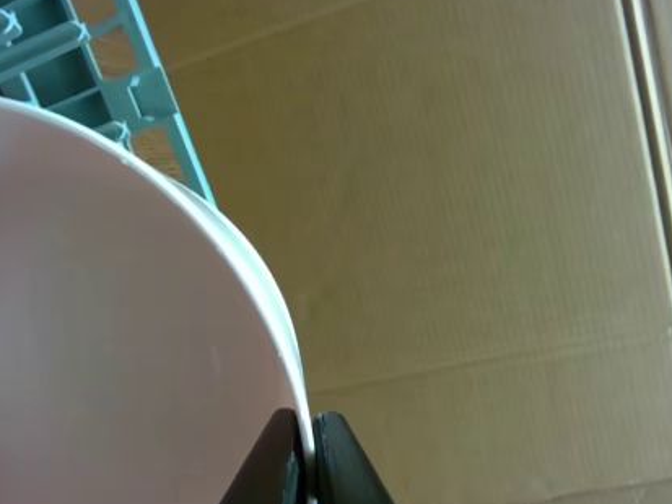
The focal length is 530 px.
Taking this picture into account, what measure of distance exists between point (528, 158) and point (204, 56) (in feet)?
1.060

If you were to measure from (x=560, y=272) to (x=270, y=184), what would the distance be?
0.949ft

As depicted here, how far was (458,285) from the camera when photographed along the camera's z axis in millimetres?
522

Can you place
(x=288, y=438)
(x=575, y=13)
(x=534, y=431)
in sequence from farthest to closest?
(x=534, y=431) → (x=575, y=13) → (x=288, y=438)

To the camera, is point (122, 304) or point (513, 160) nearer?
point (122, 304)

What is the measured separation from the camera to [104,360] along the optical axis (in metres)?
0.127

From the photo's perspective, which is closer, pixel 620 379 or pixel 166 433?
pixel 166 433

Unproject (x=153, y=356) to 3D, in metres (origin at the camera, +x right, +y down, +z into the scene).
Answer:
(-0.044, 0.025, 0.125)

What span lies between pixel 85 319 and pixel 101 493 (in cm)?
4.4

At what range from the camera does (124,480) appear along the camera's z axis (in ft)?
0.423

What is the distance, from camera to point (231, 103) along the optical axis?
516 mm

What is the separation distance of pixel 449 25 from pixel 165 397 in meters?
0.441

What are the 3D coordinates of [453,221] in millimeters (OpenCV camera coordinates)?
(111, -29, 510)

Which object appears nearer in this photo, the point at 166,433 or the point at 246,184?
the point at 166,433

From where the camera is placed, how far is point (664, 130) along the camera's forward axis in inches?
18.25

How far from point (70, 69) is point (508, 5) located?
359mm

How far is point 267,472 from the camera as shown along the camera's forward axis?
6.9 centimetres

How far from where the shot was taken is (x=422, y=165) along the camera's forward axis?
0.502 m

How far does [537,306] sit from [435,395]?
5.39 inches

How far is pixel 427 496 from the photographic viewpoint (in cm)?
57.7

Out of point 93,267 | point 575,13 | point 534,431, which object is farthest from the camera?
point 534,431

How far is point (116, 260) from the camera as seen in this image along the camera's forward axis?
4.65 inches

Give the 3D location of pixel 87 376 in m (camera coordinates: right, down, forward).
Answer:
(-0.062, 0.031, 0.128)
